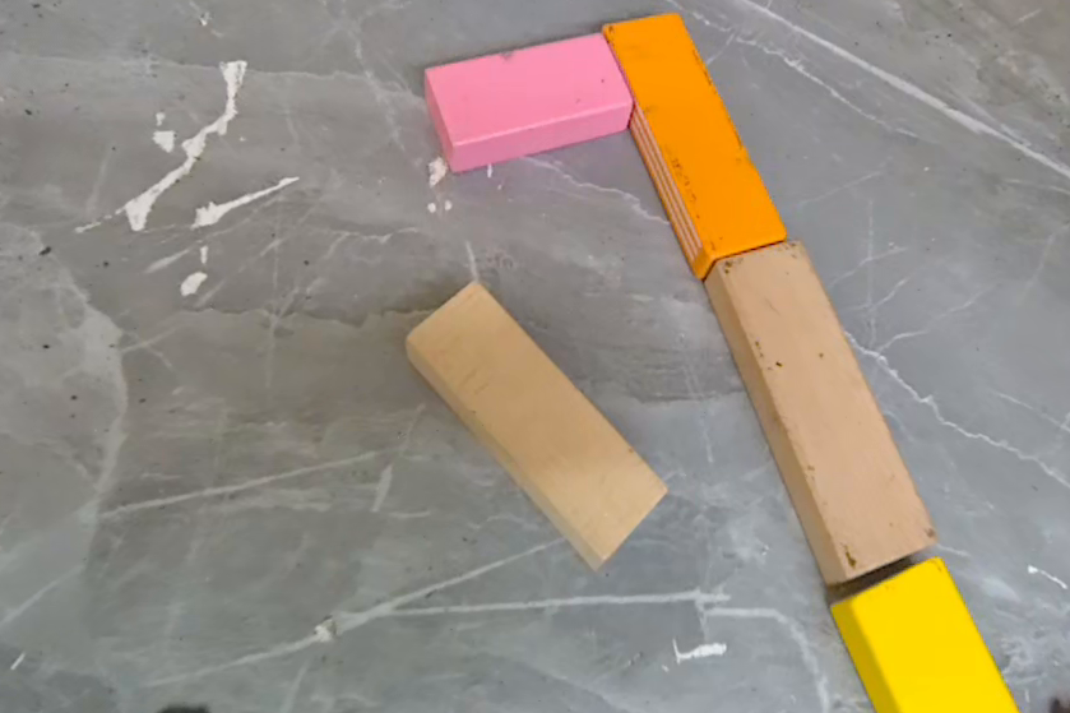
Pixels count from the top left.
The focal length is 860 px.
Edge to edge, the loose tan block spans 26 mm.
In the real world, the longest dimension of the loose tan block is about 75 mm.
